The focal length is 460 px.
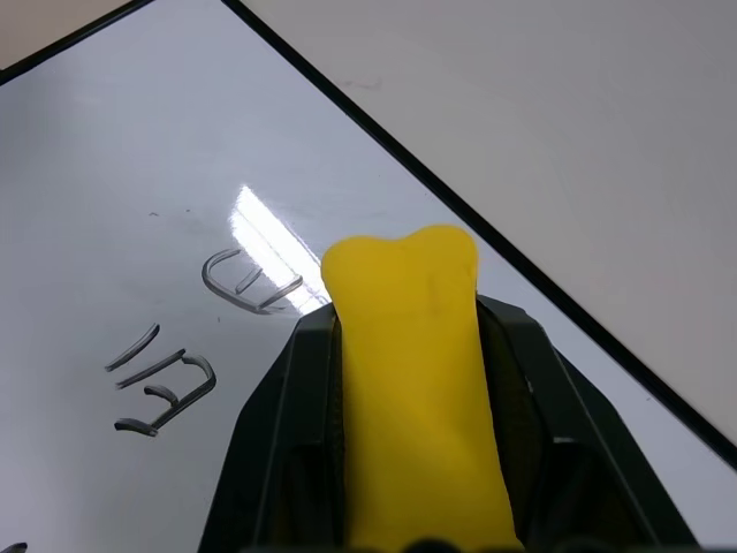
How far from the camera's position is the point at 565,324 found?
0.12m

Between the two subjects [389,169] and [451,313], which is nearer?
[451,313]

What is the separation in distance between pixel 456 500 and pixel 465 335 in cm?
2.8

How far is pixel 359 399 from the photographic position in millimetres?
79

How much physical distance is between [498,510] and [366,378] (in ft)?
0.10

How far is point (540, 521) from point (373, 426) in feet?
0.09

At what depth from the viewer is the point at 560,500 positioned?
0.06 m

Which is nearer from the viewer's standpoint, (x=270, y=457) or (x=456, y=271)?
(x=270, y=457)

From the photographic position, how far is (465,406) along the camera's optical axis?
79mm

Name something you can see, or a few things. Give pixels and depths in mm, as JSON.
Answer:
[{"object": "top drawing", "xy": [248, 279], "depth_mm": 134}]

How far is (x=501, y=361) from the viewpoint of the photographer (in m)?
0.08

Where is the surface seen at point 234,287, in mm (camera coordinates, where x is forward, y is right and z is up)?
(133, -37, -3)

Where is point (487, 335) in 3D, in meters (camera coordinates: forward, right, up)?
(0.084, 0.023, -0.011)

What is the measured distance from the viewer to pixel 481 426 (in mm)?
78

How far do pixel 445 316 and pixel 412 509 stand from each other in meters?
0.03

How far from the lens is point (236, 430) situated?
65mm

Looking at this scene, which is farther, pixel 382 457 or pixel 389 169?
pixel 389 169

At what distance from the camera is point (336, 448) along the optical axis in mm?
64
